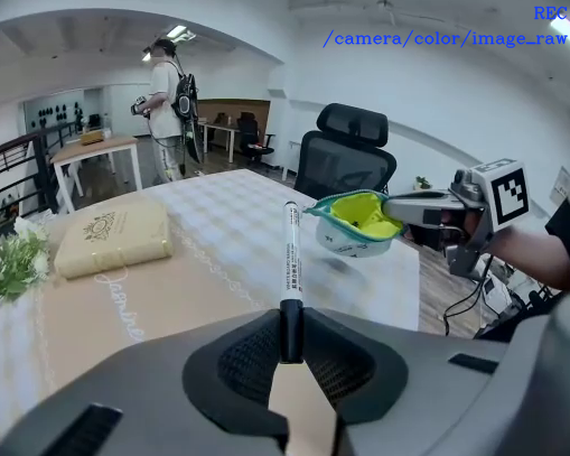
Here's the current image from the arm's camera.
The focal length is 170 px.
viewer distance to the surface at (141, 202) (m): 0.337
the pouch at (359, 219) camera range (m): 0.231
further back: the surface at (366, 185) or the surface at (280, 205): surface at (366, 185)
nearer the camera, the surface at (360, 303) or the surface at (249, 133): surface at (360, 303)
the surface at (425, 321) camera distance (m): 1.081
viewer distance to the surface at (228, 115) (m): 3.909
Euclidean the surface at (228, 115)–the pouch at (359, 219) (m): 5.006
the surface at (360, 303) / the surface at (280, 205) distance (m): 0.368
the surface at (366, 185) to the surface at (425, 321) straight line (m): 1.292
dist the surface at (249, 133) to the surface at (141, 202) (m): 3.335
